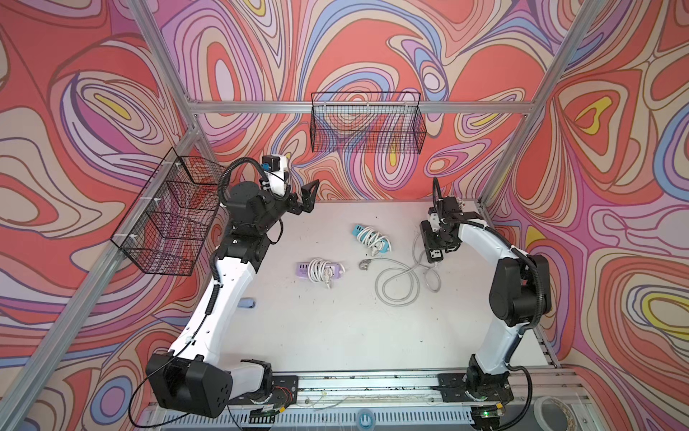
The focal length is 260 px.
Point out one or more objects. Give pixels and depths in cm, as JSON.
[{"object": "blue power strip with cord", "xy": [378, 244], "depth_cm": 99.6}, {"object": "aluminium frame", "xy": [529, 107], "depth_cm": 91.0}, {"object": "purple power strip with cord", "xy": [319, 270], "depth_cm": 91.9}]
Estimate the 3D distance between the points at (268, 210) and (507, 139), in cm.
97.3
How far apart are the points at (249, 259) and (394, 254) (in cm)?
65.8
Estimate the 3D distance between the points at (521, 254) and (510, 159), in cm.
70.2
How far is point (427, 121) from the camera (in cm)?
97.9
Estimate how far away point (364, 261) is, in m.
1.00
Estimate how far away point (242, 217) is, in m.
0.51
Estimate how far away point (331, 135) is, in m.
1.02
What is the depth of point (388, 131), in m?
1.01
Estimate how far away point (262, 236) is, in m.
0.54
